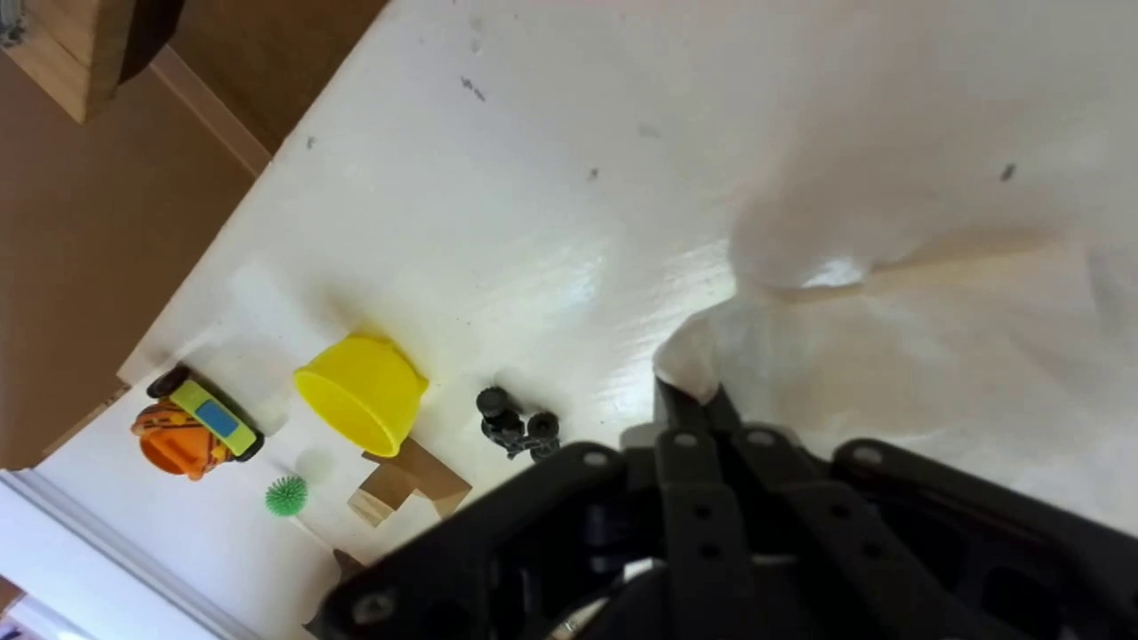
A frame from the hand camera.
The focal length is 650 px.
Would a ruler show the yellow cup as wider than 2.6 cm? yes
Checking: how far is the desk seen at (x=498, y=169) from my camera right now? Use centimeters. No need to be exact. 19
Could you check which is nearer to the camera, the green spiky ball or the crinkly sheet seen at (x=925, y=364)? crinkly sheet
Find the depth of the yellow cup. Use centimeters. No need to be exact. 29
